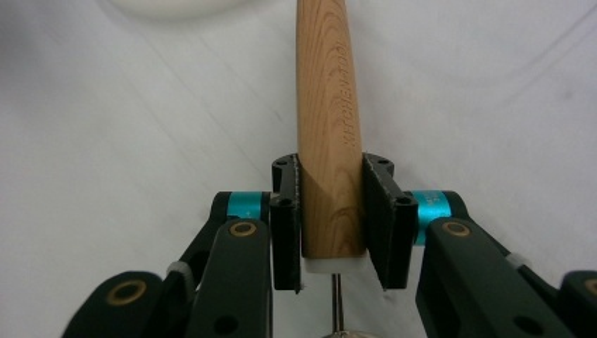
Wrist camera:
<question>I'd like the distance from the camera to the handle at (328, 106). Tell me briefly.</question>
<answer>Estimated at 0.100 metres.</answer>
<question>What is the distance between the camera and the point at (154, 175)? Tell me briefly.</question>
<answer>The depth is 0.158 metres.</answer>
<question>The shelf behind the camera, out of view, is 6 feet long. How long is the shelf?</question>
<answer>The shelf is 6 feet long.</answer>
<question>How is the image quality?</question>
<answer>The image is a little soft and grainy, with dim, greyish lighting.</answer>
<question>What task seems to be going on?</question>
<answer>Gripping a utensil by its handle</answer>
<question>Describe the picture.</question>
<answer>A black gripper with teal bands holds a wood-grained handle with a pale end and a thin metal shaft, over a white surface.</answer>
